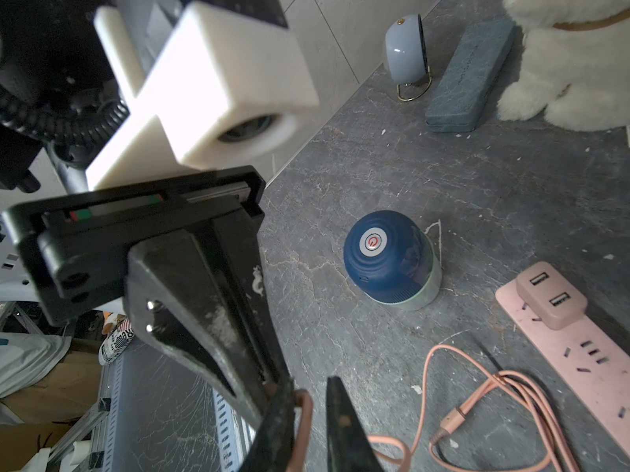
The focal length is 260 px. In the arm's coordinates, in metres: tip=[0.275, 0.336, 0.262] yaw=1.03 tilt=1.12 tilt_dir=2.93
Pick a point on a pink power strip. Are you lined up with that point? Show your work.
Pink power strip: pixel (617, 392)
Spot straight below the gripper: (450, 404)
Error right in the image ≈ 0.122 m
Error up in the image ≈ 0.006 m
Image right, in the arm's axes = (cos(yaw), sin(yaw)) = (cos(1.03), sin(1.03)) = (0.515, 0.857)
Image up, in the arm's axes = (-sin(yaw), cos(yaw)) = (-0.857, 0.515)
Move = error right · image right + error up · image up = 0.122 · (0.515, 0.857) + 0.006 · (-0.857, 0.515) = (0.058, 0.108) m
Goal = tip + move = (0.275, 0.336) + (0.058, 0.108) = (0.333, 0.444) m
Distance to move = √(0.058² + 0.108²) = 0.123 m
Lined up (within 0.02 m)? 0.123 ≥ 0.02, so no
